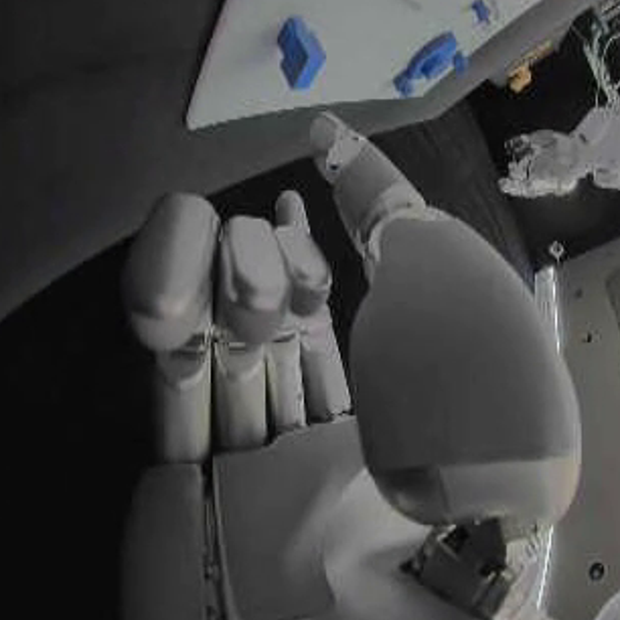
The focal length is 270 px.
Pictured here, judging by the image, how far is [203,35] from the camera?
0.094 meters

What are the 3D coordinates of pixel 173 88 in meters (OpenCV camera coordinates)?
(-0.074, -0.087, 0.112)

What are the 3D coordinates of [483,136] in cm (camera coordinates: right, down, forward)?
(147.6, -117.3, 180.7)

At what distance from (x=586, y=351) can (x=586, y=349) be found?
0.049 feet

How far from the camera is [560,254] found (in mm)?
1835

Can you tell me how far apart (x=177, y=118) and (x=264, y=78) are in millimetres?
56

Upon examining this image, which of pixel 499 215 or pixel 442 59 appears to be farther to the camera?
pixel 499 215

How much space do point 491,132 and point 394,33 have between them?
2.509 meters

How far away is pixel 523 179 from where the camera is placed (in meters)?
0.311

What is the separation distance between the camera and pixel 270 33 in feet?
0.353

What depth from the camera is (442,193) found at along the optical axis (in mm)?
1322

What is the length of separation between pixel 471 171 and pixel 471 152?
16.4 centimetres

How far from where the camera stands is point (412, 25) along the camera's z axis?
0.155m

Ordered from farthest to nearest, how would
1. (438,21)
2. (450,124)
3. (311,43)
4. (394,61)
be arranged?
(450,124) > (394,61) > (438,21) > (311,43)

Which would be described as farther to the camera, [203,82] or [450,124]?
[450,124]

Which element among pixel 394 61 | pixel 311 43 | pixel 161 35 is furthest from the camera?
pixel 394 61

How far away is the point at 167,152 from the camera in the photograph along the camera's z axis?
159 mm

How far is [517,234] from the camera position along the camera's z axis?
6.409 feet

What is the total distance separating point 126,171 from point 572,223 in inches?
115.79

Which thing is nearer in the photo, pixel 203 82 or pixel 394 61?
pixel 203 82

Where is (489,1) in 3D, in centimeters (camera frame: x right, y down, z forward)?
(16.5, -23.4, 14.9)

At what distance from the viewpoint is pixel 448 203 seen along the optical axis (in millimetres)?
1332

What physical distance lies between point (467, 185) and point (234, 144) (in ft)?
5.815
